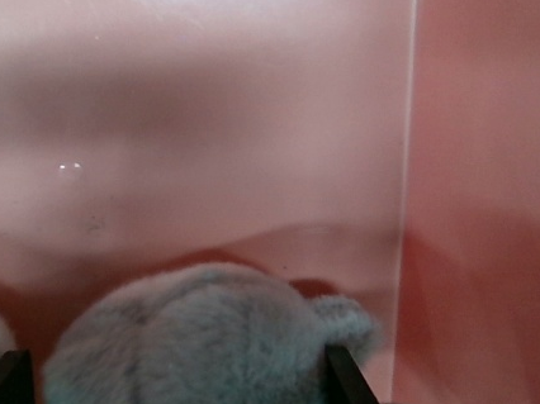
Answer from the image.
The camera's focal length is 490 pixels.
To be in line with the plush toy at (188,379), the fingertips should slide 0.5 centimetres to the right.
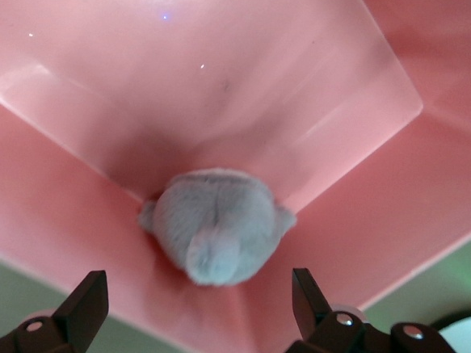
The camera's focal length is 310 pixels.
To be in line with the pink bin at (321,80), the fingertips should slide 8.6 centimetres to the right.
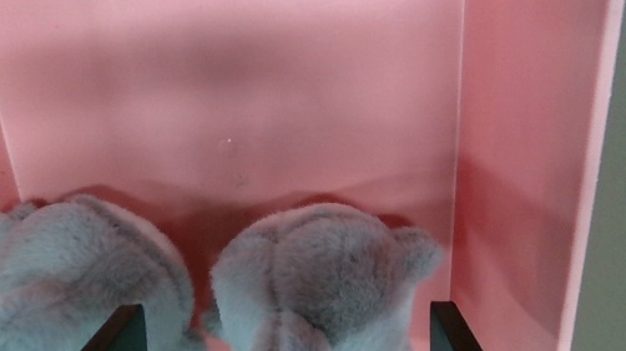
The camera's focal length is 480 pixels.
To be in line with the pink bin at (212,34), the fingertips should slide 3.6 centimetres to the left.
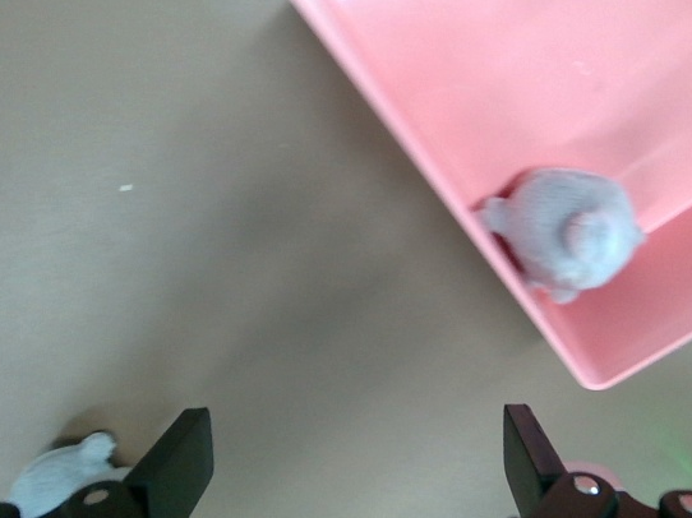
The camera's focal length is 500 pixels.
To be in line with the pink bin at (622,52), the fingertips should slide 16.9 centimetres to the right.
